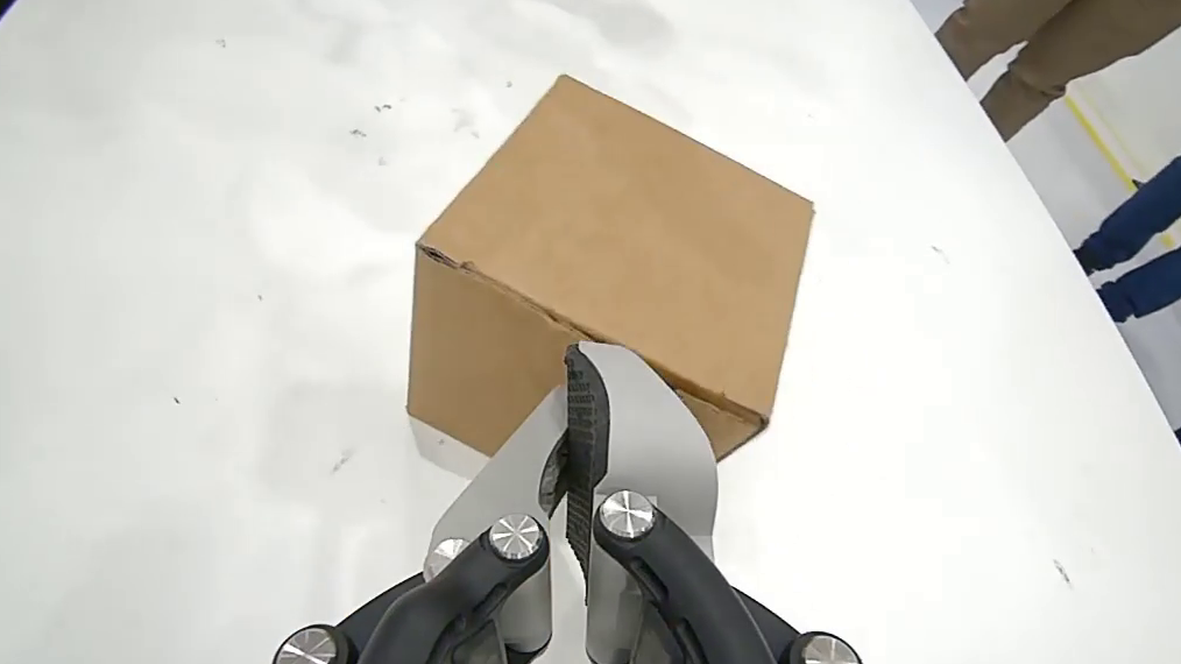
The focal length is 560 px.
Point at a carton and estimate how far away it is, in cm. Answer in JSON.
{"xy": [627, 237], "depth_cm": 14.1}
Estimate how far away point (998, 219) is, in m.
0.353
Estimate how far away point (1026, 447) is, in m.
0.257
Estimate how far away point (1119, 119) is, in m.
2.119
